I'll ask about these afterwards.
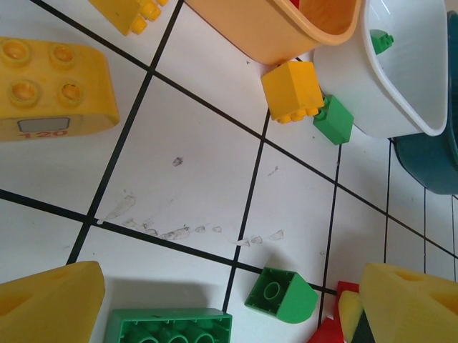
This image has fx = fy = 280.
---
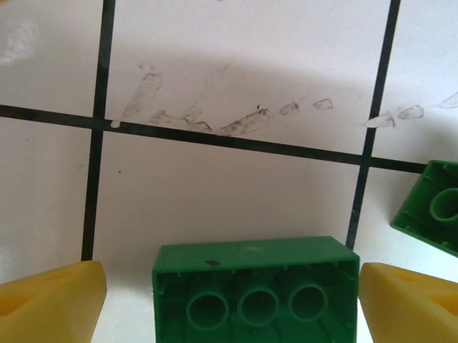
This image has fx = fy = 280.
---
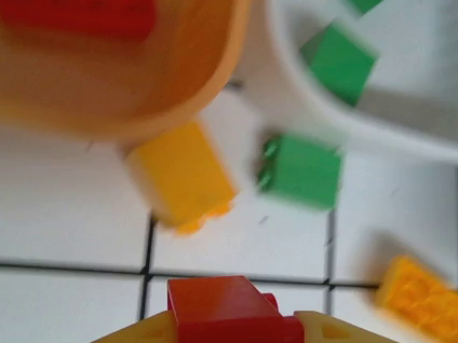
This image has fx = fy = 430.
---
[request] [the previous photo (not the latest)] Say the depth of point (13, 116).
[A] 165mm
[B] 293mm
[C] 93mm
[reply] C
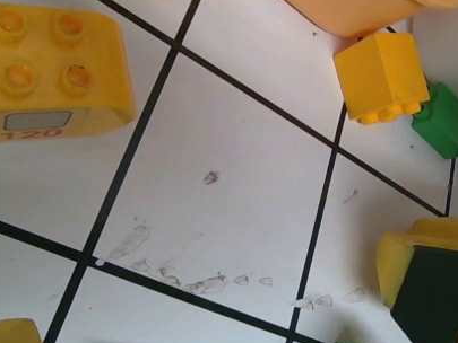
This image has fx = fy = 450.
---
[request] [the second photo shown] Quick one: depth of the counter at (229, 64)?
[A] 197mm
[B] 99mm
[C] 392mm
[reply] B
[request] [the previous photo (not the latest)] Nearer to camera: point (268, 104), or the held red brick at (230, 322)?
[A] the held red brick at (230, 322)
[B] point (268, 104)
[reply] A
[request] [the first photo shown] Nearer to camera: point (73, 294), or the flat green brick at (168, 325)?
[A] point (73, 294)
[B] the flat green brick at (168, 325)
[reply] A
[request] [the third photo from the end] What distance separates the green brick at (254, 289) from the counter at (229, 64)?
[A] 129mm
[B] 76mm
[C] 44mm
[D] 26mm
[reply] B
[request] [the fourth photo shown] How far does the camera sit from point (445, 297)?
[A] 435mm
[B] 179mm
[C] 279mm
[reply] B
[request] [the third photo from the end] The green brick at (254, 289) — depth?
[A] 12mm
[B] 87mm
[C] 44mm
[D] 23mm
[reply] B
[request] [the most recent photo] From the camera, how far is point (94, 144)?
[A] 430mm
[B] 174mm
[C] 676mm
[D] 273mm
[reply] B
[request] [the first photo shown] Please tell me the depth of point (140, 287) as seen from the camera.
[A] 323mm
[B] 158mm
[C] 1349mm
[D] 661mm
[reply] B
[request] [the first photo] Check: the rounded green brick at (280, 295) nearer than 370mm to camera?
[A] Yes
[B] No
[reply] A
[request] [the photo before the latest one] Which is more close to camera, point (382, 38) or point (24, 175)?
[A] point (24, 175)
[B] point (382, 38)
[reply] A
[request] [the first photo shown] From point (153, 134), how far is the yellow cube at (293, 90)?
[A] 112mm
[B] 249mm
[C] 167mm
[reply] A
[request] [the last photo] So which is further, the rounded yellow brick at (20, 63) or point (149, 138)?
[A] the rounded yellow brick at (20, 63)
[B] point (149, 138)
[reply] B
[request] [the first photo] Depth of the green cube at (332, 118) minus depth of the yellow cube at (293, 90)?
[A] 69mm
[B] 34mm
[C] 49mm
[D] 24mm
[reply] C
